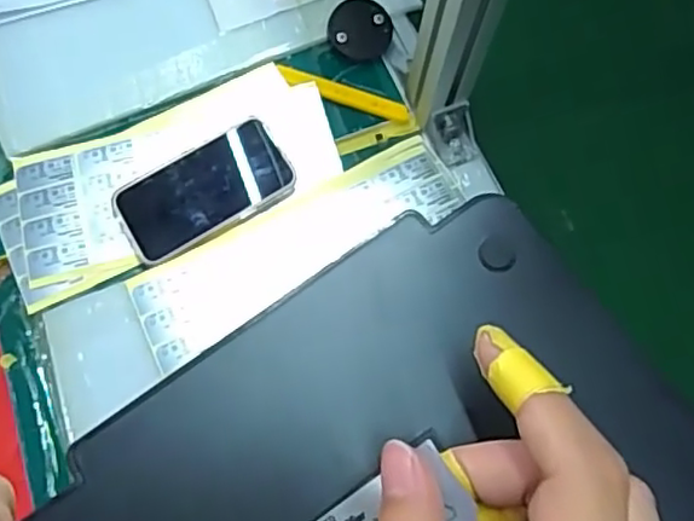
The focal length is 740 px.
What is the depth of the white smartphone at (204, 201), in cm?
62.7
